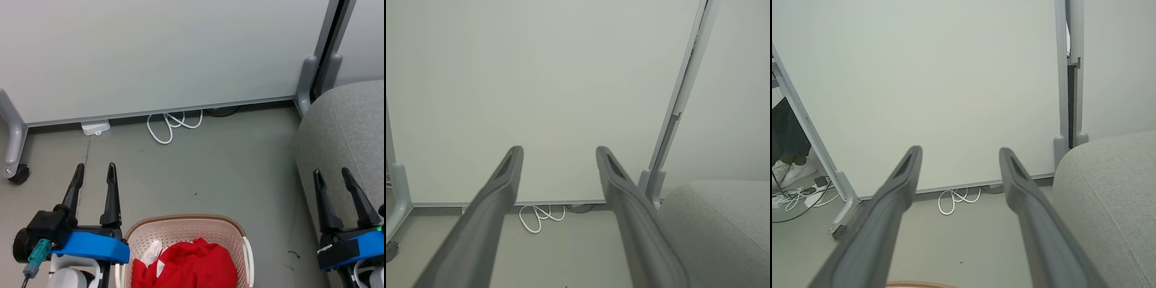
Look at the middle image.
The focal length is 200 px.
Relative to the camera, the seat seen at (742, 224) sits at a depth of 45.5 centimeters.
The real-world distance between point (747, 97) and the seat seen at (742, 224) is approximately 65.4 centimeters.
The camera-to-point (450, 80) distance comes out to 56.1 centimeters.
